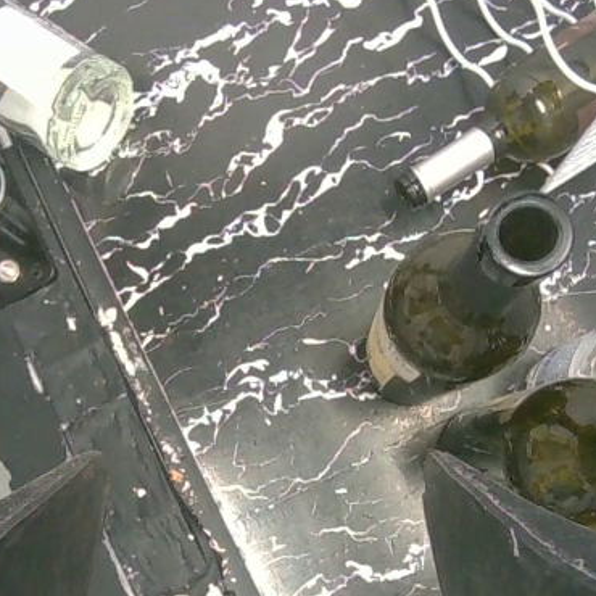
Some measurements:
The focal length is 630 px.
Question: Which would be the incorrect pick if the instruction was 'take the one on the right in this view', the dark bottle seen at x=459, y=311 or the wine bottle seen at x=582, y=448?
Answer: the dark bottle

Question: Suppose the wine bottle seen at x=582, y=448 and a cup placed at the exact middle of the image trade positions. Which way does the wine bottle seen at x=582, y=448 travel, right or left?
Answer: left

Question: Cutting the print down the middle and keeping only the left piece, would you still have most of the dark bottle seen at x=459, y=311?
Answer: no

